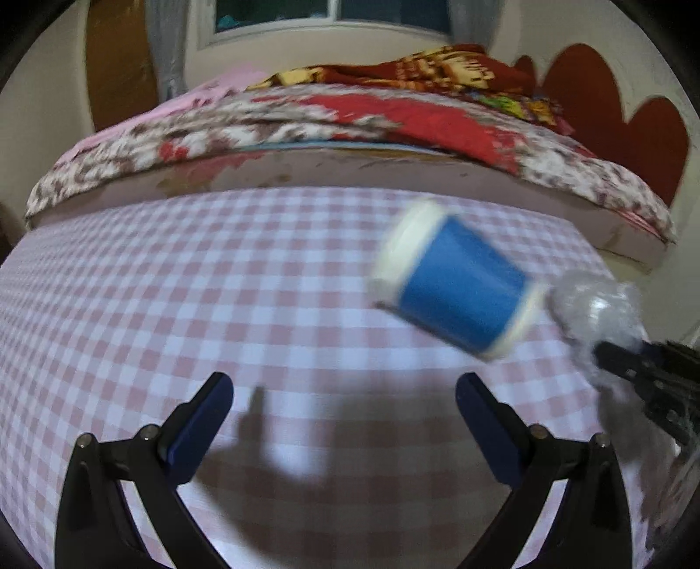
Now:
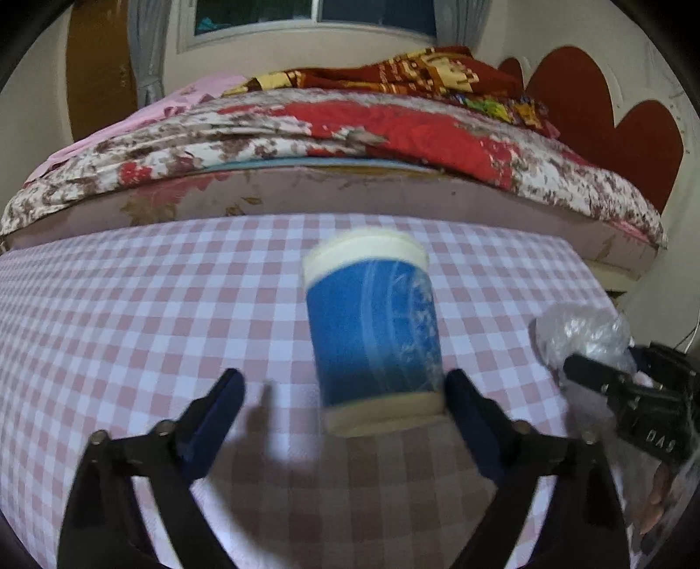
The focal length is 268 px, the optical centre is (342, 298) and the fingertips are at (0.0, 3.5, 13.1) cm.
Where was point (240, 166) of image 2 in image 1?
[272, 147]
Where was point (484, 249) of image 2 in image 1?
[490, 220]
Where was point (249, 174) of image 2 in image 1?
[280, 155]
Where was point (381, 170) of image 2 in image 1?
[398, 152]
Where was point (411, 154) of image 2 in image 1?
[425, 140]
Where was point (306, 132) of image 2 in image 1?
[330, 119]
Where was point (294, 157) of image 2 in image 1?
[320, 140]
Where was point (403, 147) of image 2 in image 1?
[418, 133]
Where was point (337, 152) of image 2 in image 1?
[358, 137]
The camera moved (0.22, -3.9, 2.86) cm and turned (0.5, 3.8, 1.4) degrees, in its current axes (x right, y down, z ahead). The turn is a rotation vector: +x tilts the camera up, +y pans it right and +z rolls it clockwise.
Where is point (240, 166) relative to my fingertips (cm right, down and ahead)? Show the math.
Same point in image 1: (272, 147)
Lens distortion: too large to triangulate
Estimated depth ≈ 27.0 cm
Right of the camera ≈ -11.9 cm
Down from the camera ≈ -15.3 cm
From the fingertips = (right, down, depth) - fingertips = (-11.9, -15.3, 27.0) - (0.0, 3.5, 13.1) = (-11.9, -18.8, 13.9) cm
Between the fingers? no
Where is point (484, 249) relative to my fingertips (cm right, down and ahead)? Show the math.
Same point in image 1: (490, 220)
Lens distortion: too large to triangulate
Estimated depth ≈ 23.4 cm
Right of the camera ≈ 13.9 cm
Down from the camera ≈ -4.8 cm
From the fingertips = (right, down, depth) - fingertips = (13.9, -4.8, 23.4) - (0.0, 3.5, 13.1) = (13.9, -8.3, 10.3) cm
Between the fingers? no
